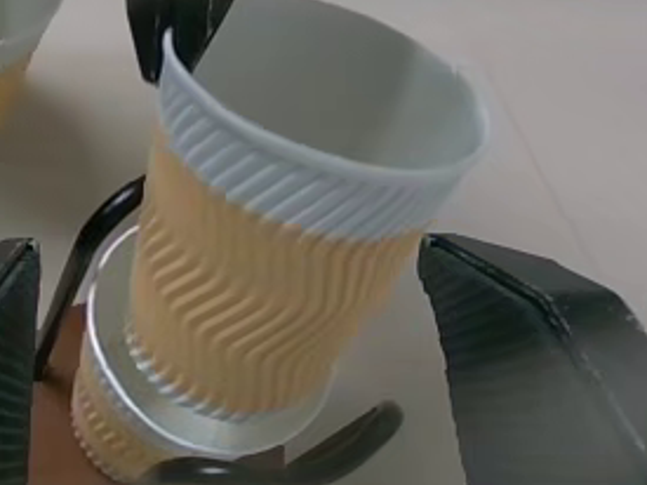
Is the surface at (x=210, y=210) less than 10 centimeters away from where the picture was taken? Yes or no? no
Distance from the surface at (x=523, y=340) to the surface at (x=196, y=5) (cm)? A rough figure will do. Roughly 13 centimeters in a straight line.
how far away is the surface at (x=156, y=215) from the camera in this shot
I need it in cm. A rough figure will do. Depth: 21 centimeters.
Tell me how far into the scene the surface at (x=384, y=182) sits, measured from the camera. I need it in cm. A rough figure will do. The surface at (x=384, y=182) sits about 18 centimeters away.
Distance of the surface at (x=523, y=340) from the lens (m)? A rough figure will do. Roughly 0.08 meters.
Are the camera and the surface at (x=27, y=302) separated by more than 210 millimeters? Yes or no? no
